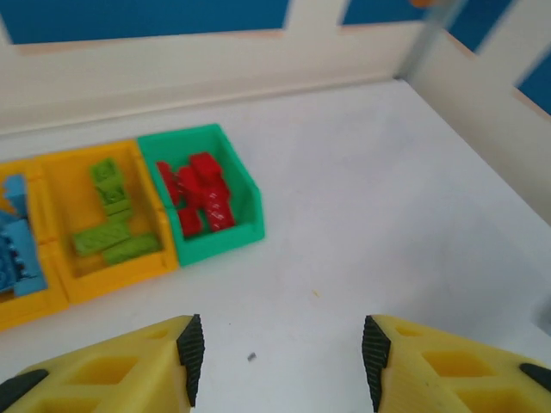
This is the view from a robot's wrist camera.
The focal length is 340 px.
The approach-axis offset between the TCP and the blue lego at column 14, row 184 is 290 mm.
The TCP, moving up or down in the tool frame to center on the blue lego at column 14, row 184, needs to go 74 mm down.
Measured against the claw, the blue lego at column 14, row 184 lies left.
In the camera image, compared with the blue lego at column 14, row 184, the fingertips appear lower.
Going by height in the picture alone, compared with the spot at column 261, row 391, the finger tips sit higher.
